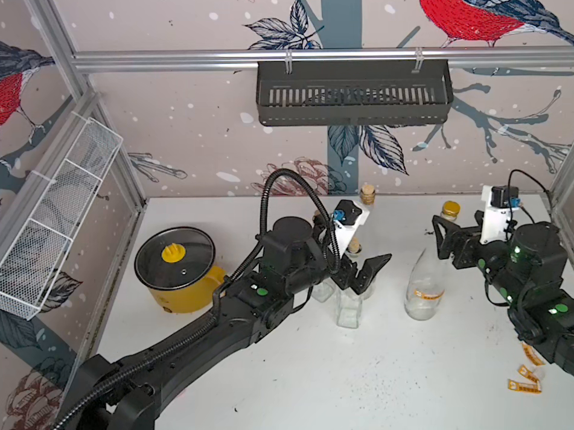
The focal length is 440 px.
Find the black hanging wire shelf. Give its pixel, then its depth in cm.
(286, 97), 94.9 cm
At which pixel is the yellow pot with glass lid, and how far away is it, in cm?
(177, 268), 92.4 cm
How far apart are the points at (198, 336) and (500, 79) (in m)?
0.881
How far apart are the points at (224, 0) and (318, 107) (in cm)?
30.9
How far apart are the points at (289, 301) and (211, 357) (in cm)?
14.0
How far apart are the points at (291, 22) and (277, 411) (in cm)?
79.8
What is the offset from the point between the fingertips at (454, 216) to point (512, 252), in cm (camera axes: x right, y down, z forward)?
2.5, 5.7, -18.3
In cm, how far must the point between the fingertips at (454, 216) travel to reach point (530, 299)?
22.5
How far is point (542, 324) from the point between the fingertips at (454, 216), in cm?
26.3
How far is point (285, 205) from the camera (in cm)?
126.0
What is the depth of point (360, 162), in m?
1.194
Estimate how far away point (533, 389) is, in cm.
87.8
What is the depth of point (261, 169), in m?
1.214
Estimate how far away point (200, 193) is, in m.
1.269
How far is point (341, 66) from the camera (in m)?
0.932
